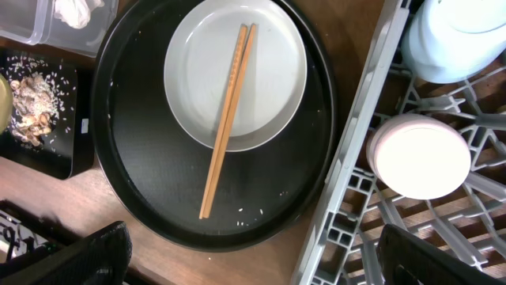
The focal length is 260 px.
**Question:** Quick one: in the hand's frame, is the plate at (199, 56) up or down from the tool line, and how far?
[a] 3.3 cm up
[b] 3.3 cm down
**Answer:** [a] 3.3 cm up

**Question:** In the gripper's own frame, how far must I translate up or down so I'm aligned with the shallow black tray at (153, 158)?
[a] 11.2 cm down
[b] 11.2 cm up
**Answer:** [a] 11.2 cm down

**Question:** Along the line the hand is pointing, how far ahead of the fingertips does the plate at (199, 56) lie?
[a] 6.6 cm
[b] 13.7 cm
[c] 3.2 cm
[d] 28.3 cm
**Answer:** [d] 28.3 cm

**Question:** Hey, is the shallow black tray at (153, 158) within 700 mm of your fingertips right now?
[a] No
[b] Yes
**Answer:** [b] Yes

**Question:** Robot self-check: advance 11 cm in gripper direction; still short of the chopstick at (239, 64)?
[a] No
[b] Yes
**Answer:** [b] Yes

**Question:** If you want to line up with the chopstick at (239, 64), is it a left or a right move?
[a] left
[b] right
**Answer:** [a] left

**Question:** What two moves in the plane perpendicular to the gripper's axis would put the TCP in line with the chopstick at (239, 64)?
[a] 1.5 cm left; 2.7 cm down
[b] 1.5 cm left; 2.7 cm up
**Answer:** [b] 1.5 cm left; 2.7 cm up

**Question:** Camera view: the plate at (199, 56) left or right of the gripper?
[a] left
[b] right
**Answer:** [a] left

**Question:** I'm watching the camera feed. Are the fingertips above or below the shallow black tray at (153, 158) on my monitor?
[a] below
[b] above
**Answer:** [a] below

